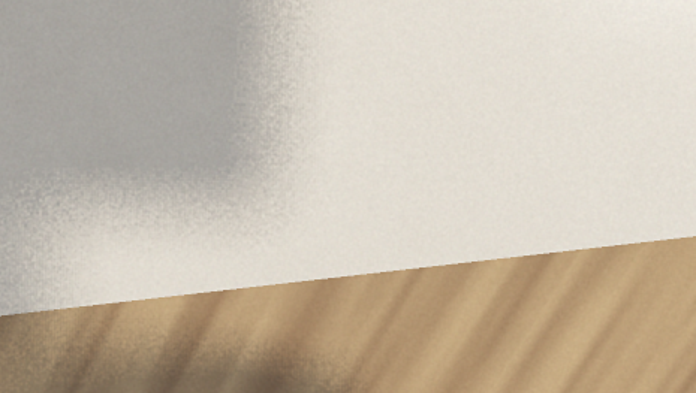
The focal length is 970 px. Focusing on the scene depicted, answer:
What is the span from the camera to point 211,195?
0.536ft

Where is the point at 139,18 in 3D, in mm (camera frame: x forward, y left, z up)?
(158, 32, 28)

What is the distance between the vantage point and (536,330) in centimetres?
16.7

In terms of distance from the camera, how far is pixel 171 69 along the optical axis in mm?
159

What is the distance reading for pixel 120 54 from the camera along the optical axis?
0.522 ft

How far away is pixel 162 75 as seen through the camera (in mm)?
159

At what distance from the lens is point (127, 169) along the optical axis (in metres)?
0.163

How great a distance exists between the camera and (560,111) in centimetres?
15.7

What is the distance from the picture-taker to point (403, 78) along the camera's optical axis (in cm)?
15.7

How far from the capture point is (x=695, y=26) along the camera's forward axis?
15.2 centimetres
